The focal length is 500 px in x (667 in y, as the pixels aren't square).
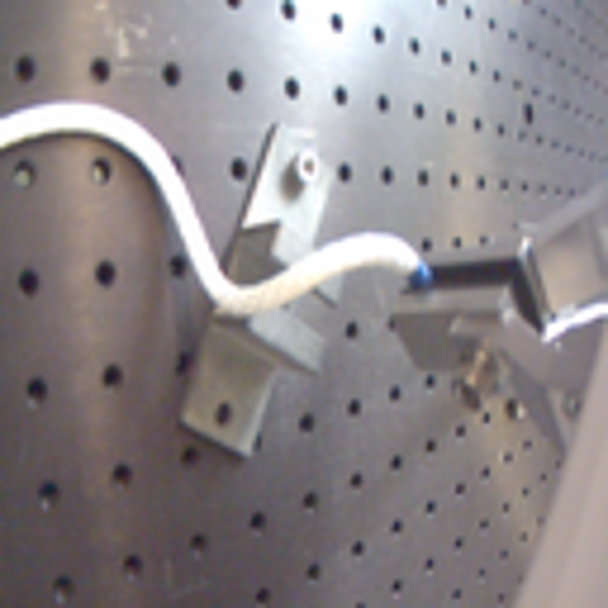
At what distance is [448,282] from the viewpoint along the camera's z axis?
0.13 m

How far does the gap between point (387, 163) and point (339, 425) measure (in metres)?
0.09

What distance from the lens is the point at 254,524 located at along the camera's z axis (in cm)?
18.9

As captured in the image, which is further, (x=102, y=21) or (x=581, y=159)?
(x=581, y=159)

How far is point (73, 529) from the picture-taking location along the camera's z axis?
0.469ft

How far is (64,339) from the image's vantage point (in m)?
0.14

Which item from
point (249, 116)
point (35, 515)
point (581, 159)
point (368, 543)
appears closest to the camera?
point (35, 515)

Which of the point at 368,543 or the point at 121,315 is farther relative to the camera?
the point at 368,543

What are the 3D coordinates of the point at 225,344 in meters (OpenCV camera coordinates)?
(-0.029, 0.010, 0.172)

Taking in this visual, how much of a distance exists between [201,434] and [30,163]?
8.9 cm

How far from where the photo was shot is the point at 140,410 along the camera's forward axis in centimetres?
15.7

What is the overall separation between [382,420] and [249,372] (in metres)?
0.07

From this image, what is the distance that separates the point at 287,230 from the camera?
15.6 centimetres

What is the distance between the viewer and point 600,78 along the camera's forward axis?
389 mm

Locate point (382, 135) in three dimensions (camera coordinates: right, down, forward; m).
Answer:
(0.033, -0.058, 0.218)

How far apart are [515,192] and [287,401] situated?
0.18 m

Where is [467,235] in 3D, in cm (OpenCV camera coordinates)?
(8.5, -2.9, 25.8)

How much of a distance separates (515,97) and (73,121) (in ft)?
0.85

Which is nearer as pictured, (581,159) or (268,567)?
(268,567)

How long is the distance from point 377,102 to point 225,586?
0.562 ft

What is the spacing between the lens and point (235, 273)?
0.17 metres

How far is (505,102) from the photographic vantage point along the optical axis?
11.11 inches

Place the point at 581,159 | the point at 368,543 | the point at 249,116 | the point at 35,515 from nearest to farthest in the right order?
the point at 35,515 < the point at 249,116 < the point at 368,543 < the point at 581,159
